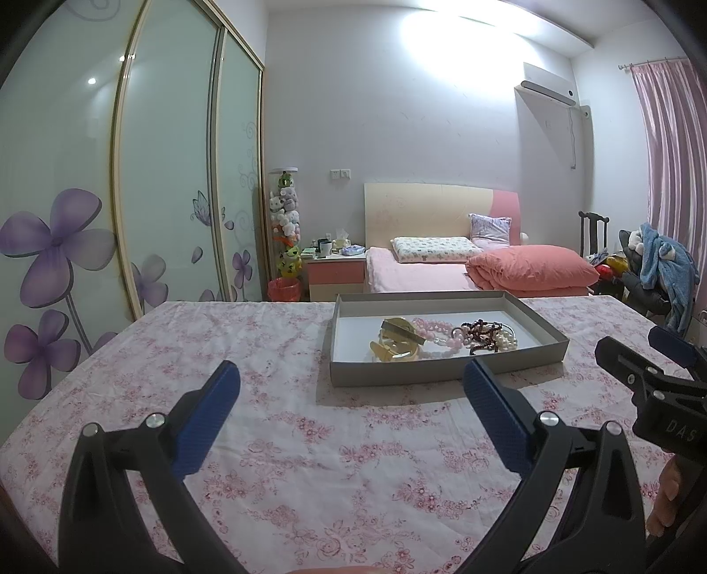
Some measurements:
The image puts pixel (342, 281) at a depth of 2.06 m.
The range from the camera to pixel (366, 315) is 0.46 m.
From the viewpoint of this photo, pixel (176, 366) is 0.31 m away.
From the camera's viewpoint, the farther of pixel (363, 263) and pixel (302, 511) is pixel (363, 263).
Going straight from pixel (342, 281) to pixel (322, 185) covers 0.84 m.
The image puts pixel (361, 238) at a depth of 2.29 m.
Looking through the camera, pixel (322, 185) is about 2.16 m away.
The vector from pixel (366, 315) to pixel (363, 263) has a length of 1.57 m.
